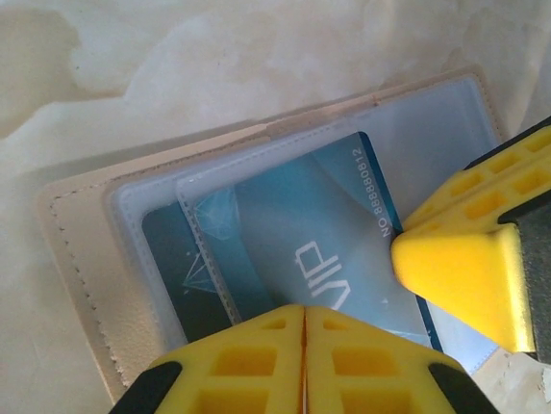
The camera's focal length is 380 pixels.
Quick one: is the darker card at 168,250 leftward of the tool tip?

Yes

Say how far the tool tip is from the blue card at 308,241. (Unit: cm)

2.1

From where this photo was taken, how far away is the darker card at 168,250 (cm)?

8.6

To center the gripper's aim on the darker card at 168,250, which vertical direction in the camera picture?

up

